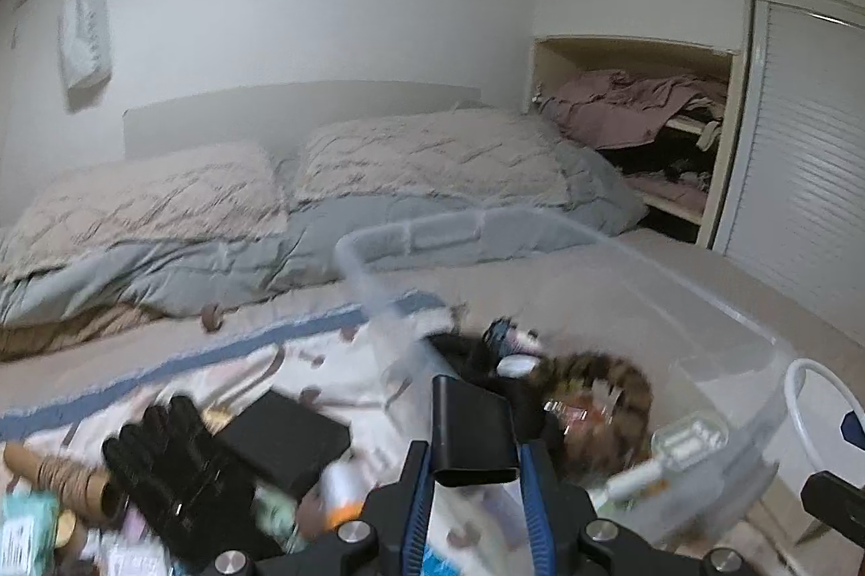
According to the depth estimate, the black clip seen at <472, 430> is 11.8 centimeters from the camera.
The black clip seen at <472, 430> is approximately 2.5 centimeters in width.
